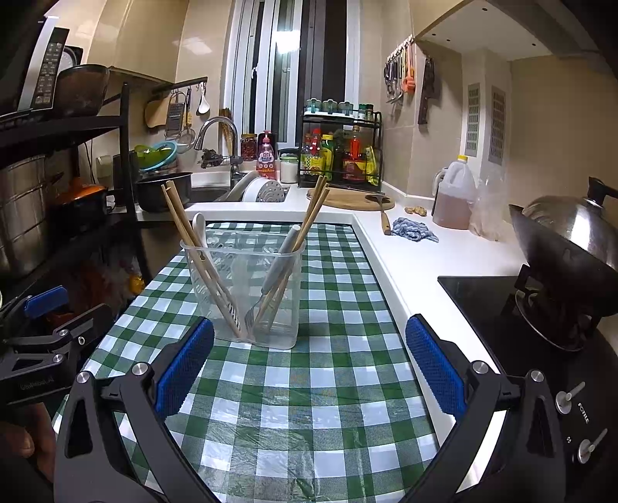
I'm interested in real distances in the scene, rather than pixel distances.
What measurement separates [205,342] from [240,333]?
0.23 metres

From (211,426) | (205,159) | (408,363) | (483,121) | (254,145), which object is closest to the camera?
(211,426)

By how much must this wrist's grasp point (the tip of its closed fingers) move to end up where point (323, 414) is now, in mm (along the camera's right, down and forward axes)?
(15, 146, 94)

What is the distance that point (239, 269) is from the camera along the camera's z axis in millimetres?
267

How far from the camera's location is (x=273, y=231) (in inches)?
28.02

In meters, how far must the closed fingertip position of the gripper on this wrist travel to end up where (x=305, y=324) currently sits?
0.25

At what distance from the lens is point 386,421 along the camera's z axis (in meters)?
0.21

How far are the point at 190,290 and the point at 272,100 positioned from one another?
1.21m

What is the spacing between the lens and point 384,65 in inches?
36.15

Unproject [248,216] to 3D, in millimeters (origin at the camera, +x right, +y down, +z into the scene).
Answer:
(-196, -121, 751)

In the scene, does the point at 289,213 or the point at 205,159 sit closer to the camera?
the point at 289,213

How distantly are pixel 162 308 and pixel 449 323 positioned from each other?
1.559 ft

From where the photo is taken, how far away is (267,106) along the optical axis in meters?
1.17

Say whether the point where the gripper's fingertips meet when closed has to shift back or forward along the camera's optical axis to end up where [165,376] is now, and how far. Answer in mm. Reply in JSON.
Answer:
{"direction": "back", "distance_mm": 66}

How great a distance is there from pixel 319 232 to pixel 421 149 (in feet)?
1.63

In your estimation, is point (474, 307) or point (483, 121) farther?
point (483, 121)

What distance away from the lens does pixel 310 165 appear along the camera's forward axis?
1.07 m

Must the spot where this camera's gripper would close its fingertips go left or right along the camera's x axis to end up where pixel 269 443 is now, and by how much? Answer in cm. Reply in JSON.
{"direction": "left", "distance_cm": 4.3}

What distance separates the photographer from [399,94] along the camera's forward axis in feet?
2.59

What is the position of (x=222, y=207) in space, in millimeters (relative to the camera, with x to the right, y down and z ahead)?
(-300, -160, 775)

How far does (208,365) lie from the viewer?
274 mm

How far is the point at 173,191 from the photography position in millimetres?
247

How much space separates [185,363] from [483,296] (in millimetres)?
442

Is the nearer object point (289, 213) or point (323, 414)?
point (323, 414)

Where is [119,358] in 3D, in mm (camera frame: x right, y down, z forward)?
(-285, 158, 244)

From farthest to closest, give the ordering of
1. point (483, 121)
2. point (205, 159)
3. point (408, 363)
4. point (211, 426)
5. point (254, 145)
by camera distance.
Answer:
point (254, 145)
point (205, 159)
point (483, 121)
point (408, 363)
point (211, 426)

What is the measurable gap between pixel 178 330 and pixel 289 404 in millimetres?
211
